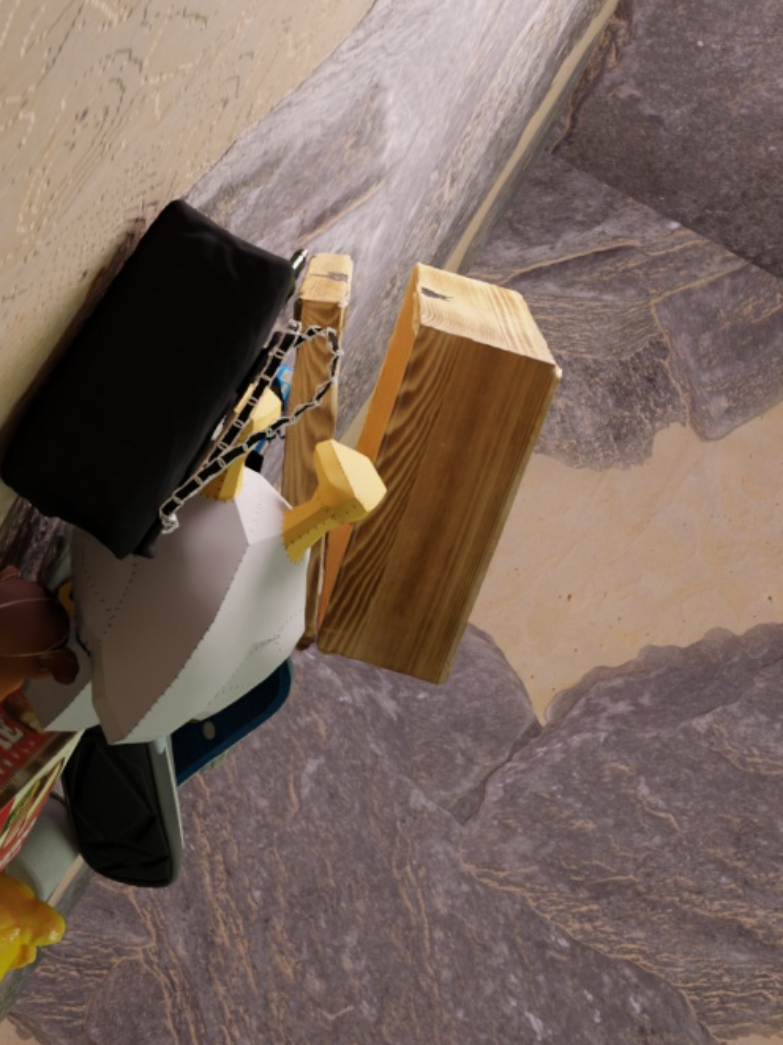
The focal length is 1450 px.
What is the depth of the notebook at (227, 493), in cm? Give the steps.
Opposite edges: (241, 441), (222, 709)
Physical size ~ 19.3 cm
Size in pixels = sqrt((241 - 222)**2 + (709 - 441)**2) = 269 px
Distance from the camera = focal length * physical size / size in pixels = 1450 * 19.3 / 269 = 104.0 cm
